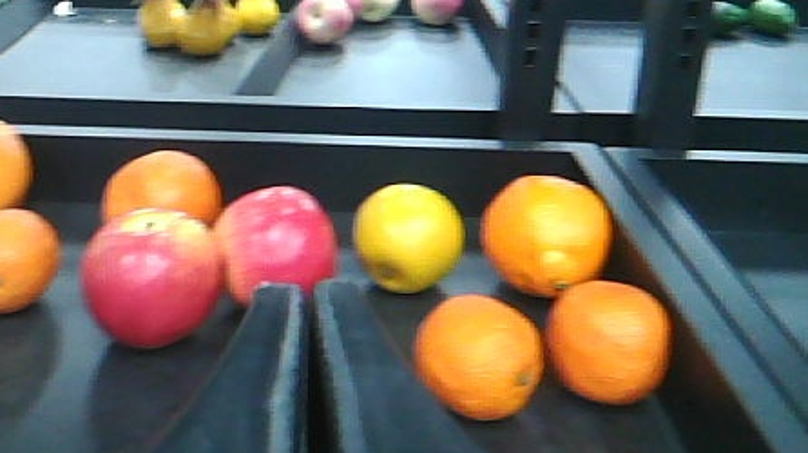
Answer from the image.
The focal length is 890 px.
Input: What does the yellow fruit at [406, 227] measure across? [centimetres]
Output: roughly 8.4 cm
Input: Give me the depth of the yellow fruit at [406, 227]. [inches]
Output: 26.4 in from the camera.
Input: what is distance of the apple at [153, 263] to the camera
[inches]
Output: It's about 23.4 in away.
